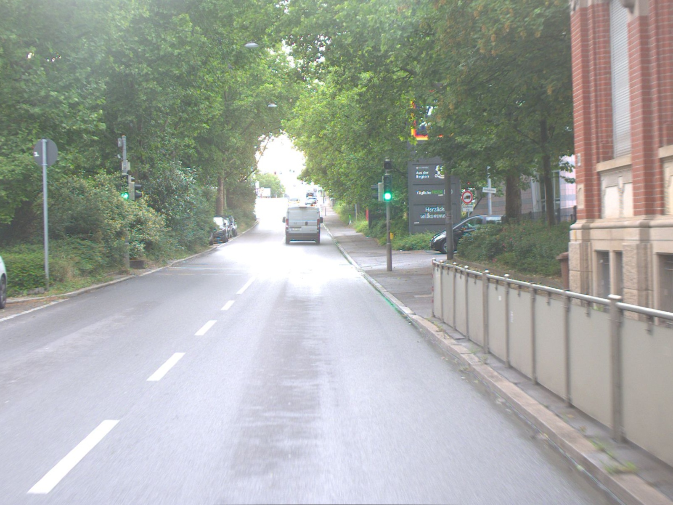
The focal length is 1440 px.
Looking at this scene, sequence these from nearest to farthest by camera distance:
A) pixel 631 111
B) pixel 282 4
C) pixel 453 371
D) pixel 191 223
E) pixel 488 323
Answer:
pixel 453 371 < pixel 488 323 < pixel 631 111 < pixel 282 4 < pixel 191 223

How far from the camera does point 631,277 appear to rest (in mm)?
19879

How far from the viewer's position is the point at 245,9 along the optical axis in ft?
167

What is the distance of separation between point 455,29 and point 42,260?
32.2 feet

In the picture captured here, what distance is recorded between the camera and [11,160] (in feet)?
99.2

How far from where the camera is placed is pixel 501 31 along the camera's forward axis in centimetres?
2616

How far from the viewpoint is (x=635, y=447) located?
9.24 meters

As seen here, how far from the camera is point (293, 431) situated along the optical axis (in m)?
10.7

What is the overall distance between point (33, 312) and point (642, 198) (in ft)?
36.1

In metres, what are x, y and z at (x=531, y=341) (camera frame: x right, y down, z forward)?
(1.85, 0.84, 13.67)

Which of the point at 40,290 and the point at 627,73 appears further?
the point at 40,290

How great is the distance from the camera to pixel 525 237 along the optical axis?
1644 inches

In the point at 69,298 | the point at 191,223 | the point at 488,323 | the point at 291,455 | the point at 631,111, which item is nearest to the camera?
the point at 291,455

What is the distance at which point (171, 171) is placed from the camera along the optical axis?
195 feet

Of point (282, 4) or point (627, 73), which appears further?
point (282, 4)

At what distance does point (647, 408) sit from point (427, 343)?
10103 mm

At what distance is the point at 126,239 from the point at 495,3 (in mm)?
16317

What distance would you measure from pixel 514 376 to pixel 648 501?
6235 millimetres

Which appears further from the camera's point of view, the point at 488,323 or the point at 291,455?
the point at 488,323

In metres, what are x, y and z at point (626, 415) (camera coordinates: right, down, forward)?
(1.85, 1.04, 9.24)

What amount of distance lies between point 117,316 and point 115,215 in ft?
45.1

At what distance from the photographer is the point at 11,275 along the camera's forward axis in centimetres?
2637

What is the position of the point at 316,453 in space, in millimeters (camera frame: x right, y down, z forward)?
(-131, 1340, 9704)
